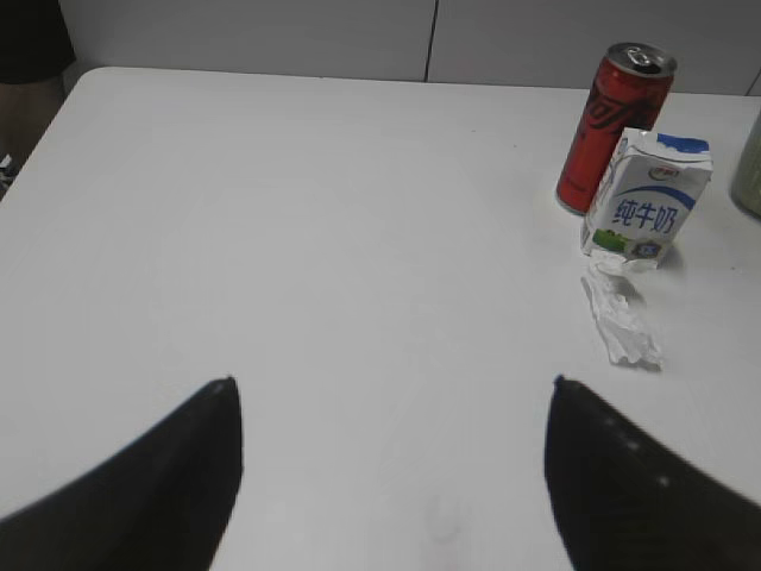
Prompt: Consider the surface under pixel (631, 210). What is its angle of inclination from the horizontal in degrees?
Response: roughly 82°

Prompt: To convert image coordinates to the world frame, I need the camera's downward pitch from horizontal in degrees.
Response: roughly 46°

